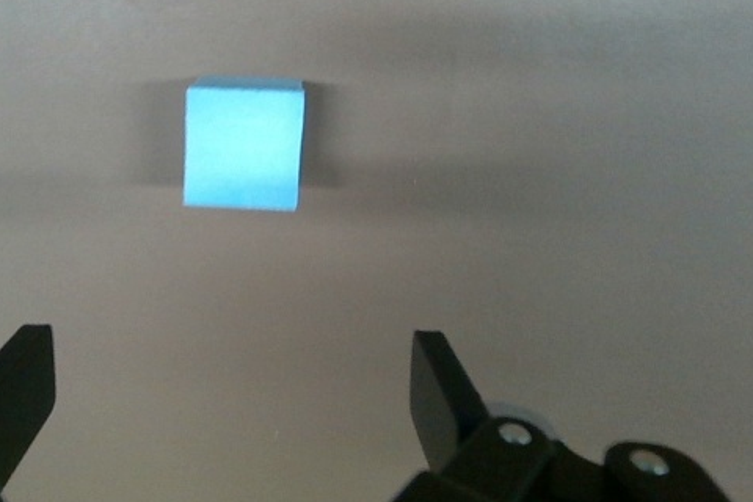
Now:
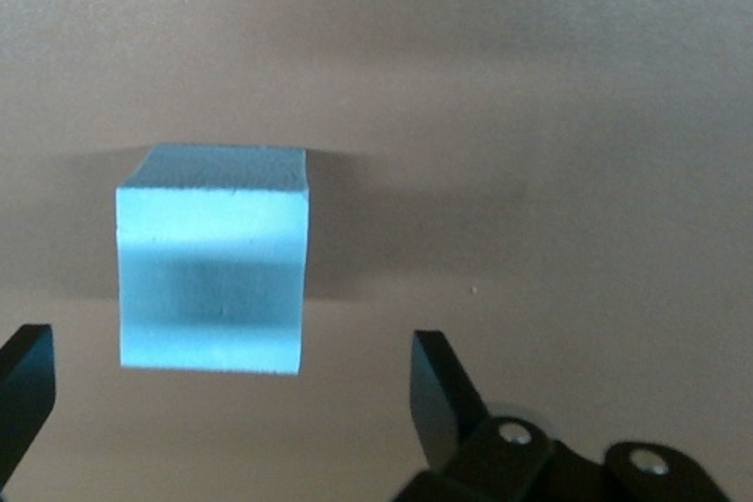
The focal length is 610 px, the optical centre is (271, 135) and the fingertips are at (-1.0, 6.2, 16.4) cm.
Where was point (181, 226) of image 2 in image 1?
[225, 114]
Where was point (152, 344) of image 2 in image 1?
[204, 191]
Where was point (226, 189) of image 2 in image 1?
[254, 89]
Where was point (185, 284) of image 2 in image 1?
[225, 152]
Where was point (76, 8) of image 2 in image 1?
out of view
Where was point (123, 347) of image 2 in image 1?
[186, 194]
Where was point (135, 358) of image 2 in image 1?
[194, 198]
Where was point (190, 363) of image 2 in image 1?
[227, 203]
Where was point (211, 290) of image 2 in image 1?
[241, 156]
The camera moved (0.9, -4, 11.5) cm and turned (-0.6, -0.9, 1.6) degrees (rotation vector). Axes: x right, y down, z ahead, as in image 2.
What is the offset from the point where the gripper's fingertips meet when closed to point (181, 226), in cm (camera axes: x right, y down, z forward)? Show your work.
Match in image 1: (225, 114)
Lens distortion: small
With the camera's turn undone = (225, 114) rotated by (0.6, 0.9, -1.6) degrees = (234, 109)
Parallax in y = 109 - 226 = -117 px
Pixels from centre = 109 - 135 = -26 px
Depth = (focal length × move down - pixels from centre × move ahead) / parallax = (610 × (-4) - (-26) × 11.5) / (-117) = (-2440 - (-299)) / (-117) = -2141 / (-117) = 18.3 cm
Right of the camera = (x - centre x) × depth / focal length = (181 - 271) × 18.3 / 610 = -2.7 cm
Down from the camera = (y - centre y) × depth / focal length = (226 - 135) × 18.3 / 610 = 2.7 cm
From the fingertips = (right, down, depth) - fingertips = (-2.7, 2.7, 18.3) - (-1.0, 6.2, 16.4) = (-1.7, -3.5, 1.9) cm
Would the fingertips close on that exact spot? no
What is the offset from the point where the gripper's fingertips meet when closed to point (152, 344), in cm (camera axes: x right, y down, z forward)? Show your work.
Match in image 1: (204, 191)
Lens distortion: small
With the camera's turn undone = (204, 191) rotated by (0.6, 0.9, -1.6) degrees = (215, 186)
Parallax in y = 186 - 344 = -158 px
Pixels from centre = 186 - 135 = 51 px
Depth = (focal length × move down - pixels from centre × move ahead) / parallax = (610 × (-4) - 51 × 11.5) / (-158) = (-2440 - 586.5) / (-158) = -3026.5 / (-158) = 19.2 cm
Right of the camera = (x - centre x) × depth / focal length = (152 - 271) × 19.2 / 610 = -3.7 cm
Down from the camera = (y - centre y) × depth / focal length = (344 - 135) × 19.2 / 610 = 6.6 cm
From the fingertips = (right, down, depth) - fingertips = (-3.7, 6.6, 19.2) - (-1.0, 6.2, 16.4) = (-2.7, 0.4, 2.8) cm
Would the fingertips close on that exact spot? no
